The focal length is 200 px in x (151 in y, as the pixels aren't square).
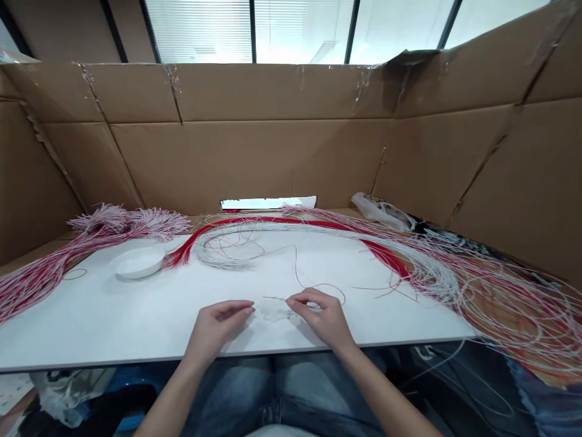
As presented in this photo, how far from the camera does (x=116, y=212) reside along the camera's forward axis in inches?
23.55

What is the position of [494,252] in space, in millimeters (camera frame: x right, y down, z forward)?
(518, 117, 582)

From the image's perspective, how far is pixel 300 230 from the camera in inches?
26.52

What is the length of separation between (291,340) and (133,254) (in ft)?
1.54

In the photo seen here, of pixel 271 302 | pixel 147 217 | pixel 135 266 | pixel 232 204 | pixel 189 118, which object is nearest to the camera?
pixel 271 302

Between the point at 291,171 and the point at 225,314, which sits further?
the point at 291,171

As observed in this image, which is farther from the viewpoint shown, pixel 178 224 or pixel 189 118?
pixel 178 224

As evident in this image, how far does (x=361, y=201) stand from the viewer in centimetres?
81.4

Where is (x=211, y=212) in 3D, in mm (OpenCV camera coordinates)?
(-338, -35, 789)

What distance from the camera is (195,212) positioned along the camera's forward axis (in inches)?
30.72

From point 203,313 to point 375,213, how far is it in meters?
0.68

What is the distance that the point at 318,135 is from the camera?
65.6 cm

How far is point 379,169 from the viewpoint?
82.8 centimetres

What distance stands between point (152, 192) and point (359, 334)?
2.724 ft

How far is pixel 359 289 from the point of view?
44.2cm

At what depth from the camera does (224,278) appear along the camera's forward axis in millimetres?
436

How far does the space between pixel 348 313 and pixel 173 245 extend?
50.6 centimetres

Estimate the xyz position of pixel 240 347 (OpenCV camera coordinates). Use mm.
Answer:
(-80, 268, 302)

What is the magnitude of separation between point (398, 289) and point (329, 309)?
0.22 meters

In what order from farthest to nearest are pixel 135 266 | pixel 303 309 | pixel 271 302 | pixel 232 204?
pixel 232 204, pixel 135 266, pixel 271 302, pixel 303 309

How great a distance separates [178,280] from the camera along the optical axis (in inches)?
16.60

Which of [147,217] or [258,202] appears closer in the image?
[147,217]

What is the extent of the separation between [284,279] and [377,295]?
0.19 meters
